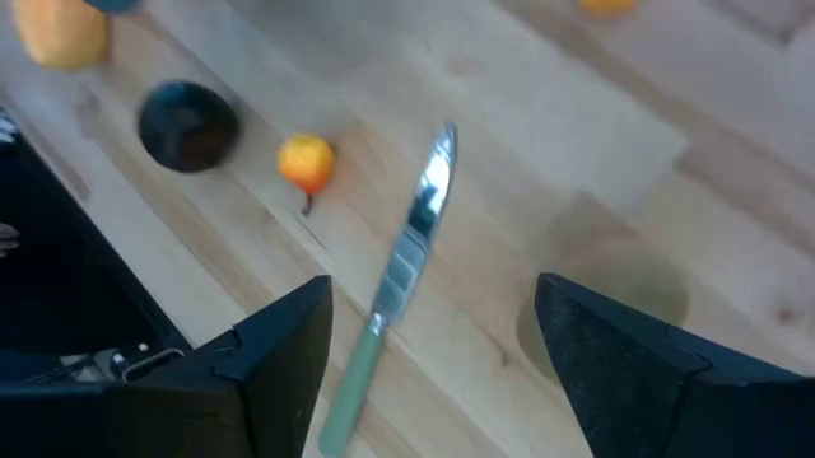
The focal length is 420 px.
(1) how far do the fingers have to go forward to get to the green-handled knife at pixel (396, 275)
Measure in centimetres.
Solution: 12.0 cm.
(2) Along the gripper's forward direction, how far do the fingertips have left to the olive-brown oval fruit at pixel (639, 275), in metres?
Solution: 0.074 m.
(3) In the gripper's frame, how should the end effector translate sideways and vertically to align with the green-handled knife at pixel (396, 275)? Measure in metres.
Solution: Left by 0.016 m / down by 0.055 m.
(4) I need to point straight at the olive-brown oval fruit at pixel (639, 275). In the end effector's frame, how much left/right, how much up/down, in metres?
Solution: Right by 0.097 m / down by 0.031 m.
